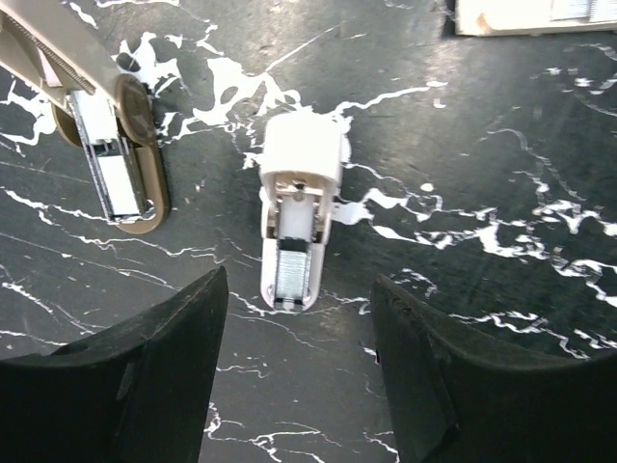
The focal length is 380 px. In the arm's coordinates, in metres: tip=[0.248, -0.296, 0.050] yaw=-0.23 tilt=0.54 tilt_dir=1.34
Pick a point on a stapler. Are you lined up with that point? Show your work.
Stapler: pixel (99, 103)
Spot straight below the gripper: (297, 266)
Error right in the image ≈ -0.073 m
Error up in the image ≈ 0.067 m
Image right, in the arm's axes = (cos(yaw), sin(yaw)) = (cos(-0.23), sin(-0.23)) = (0.974, -0.228)
Image up, in the arm's axes = (-sin(yaw), cos(yaw)) = (0.228, 0.974)
Move = error right * image right + error up * image up = -0.073 * (0.974, -0.228) + 0.067 * (0.228, 0.974) = (-0.056, 0.082) m
Goal = tip + move = (0.248, -0.296) + (-0.056, 0.082) = (0.192, -0.214) m
Length of the move = sqrt((-0.056)^2 + 0.082^2) = 0.099 m
Lined up (within 0.02 m)? 0.099 >= 0.02, so no
